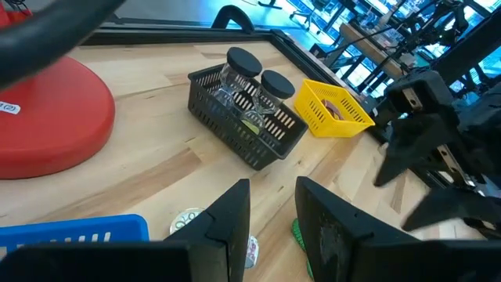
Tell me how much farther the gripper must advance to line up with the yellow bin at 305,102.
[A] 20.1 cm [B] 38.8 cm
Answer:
[B] 38.8 cm
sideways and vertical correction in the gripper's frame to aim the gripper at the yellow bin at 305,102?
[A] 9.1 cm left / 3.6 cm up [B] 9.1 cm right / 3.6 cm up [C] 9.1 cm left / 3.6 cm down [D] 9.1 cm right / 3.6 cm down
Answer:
[D] 9.1 cm right / 3.6 cm down
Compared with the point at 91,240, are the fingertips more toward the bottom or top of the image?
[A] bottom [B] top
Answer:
[B] top
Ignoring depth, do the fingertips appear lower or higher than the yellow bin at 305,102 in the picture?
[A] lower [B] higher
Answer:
[A] lower
